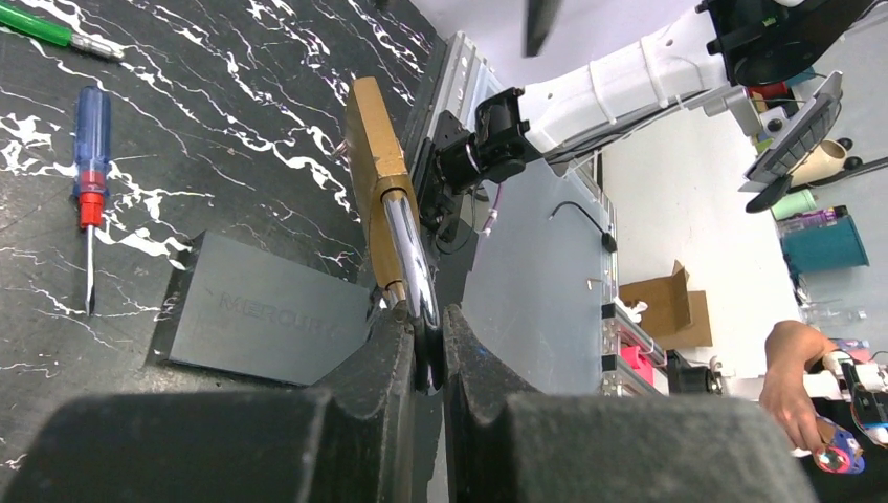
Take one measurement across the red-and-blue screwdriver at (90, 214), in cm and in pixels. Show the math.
Actual span ≈ 16.0 cm
Opposite edges: (89, 314), (93, 86)
Span in the image = sqrt((93 - 89)^2 + (314 - 86)^2) = 228 px
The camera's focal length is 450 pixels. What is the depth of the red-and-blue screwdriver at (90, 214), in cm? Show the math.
Distance = focal length * actual span / span in the image = 450 * 16.0 / 228 = 31.6 cm
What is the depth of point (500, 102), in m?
0.53
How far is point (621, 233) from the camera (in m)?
2.70
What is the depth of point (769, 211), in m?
2.29
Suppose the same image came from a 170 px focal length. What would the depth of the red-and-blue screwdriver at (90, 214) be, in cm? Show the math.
Distance = focal length * actual span / span in the image = 170 * 16.0 / 228 = 11.9 cm
